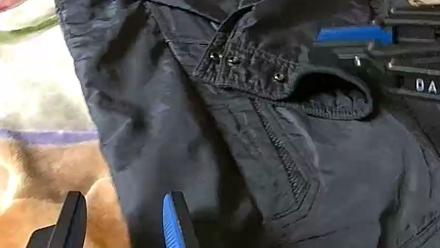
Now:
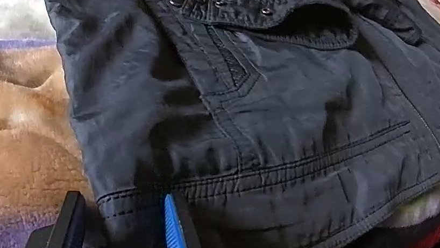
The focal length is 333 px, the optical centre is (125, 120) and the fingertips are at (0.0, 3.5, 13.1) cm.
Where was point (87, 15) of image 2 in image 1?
[131, 106]
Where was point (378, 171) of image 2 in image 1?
out of view
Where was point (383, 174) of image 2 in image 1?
out of view
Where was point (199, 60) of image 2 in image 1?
[254, 163]
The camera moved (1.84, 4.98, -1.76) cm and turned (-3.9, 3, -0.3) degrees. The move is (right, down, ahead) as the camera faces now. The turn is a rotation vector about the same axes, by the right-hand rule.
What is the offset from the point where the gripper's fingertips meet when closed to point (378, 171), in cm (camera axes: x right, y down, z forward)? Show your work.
Same point in image 1: out of view, so can't triangulate
Depth by eye ≈ 14.0 cm
Right of the camera ≈ 13.6 cm
Down from the camera ≈ 2.7 cm
Offset = (right, down, depth) − fingertips = (13.6, 2.7, 14.0) − (0.0, 3.5, 13.1) = (13.6, -0.8, 0.9) cm
Would the fingertips close on that exact spot? no
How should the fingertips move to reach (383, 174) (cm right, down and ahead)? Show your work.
Same point in image 1: out of view, so can't triangulate
Depth by eye ≈ 13.8 cm
Right of the camera ≈ 13.9 cm
Down from the camera ≈ 2.9 cm
Offset = (right, down, depth) − fingertips = (13.9, 2.9, 13.8) − (0.0, 3.5, 13.1) = (13.9, -0.6, 0.7) cm
Would the fingertips close on that exact spot? no
